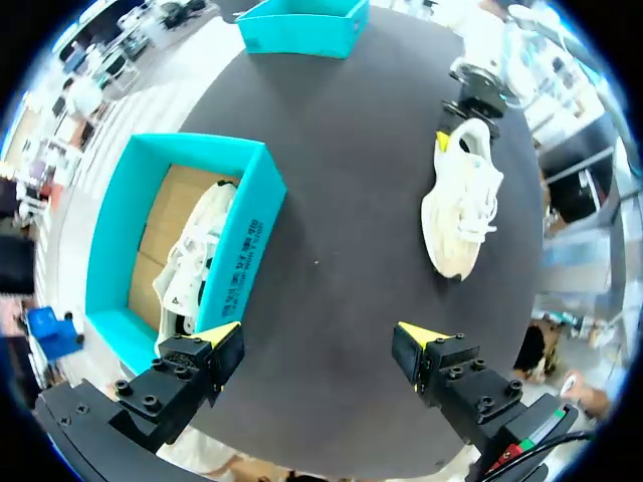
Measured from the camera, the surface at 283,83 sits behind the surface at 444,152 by 7 centimetres.
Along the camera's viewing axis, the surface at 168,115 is 126 centimetres out.
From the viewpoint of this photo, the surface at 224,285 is 23 centimetres away.
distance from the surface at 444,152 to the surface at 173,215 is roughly 53 centimetres
